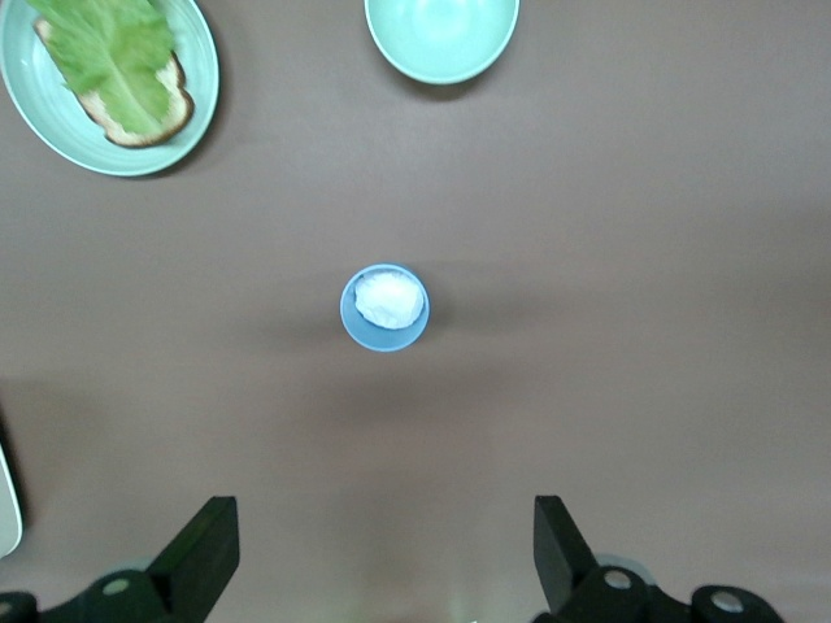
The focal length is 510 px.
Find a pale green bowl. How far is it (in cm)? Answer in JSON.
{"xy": [439, 42], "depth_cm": 48.9}
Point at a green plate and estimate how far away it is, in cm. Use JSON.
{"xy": [47, 104], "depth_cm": 49.6}
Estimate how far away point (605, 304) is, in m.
0.560
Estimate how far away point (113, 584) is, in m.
0.103
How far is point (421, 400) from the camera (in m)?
0.585
